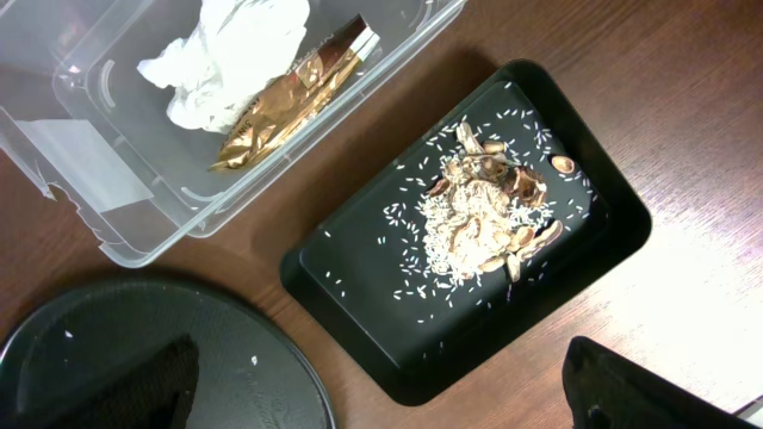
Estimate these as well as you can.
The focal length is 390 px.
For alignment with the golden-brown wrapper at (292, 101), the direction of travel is left.
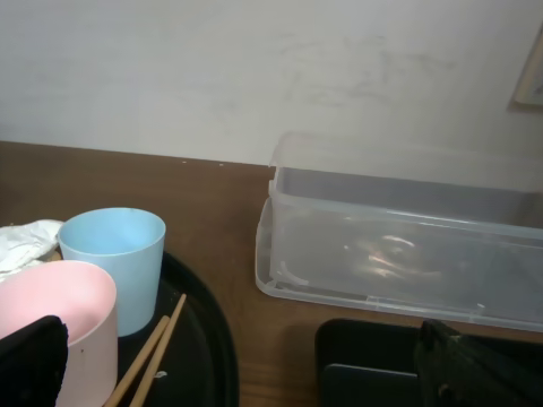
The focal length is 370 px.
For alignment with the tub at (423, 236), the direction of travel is right.
